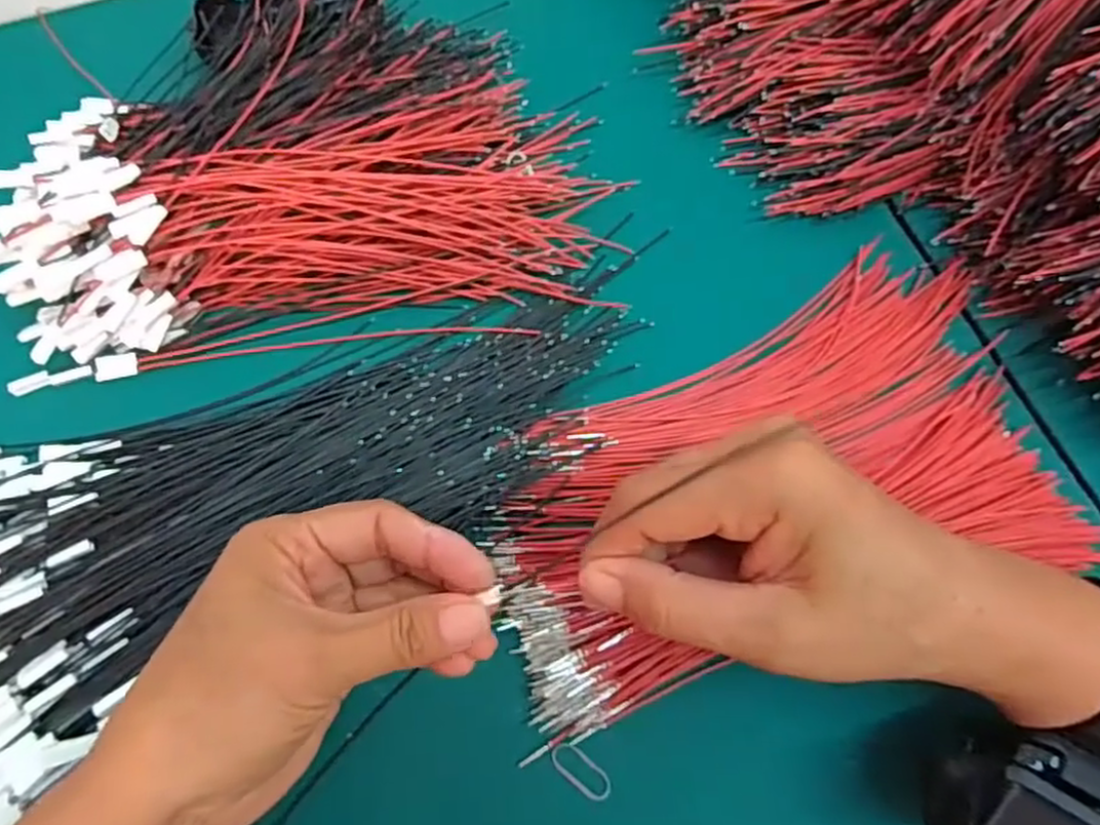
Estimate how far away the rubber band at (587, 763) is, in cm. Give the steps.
Edges: (554, 746), (606, 800)
Real span ≈ 2.8 cm
Span in the image = √((606 - 554)² + (800 - 746)²) = 75 px
Focal length ≈ 760 px
Distance from the camera = focal length · real span / span in the image = 760 · 2.8 / 75 = 28.4 cm
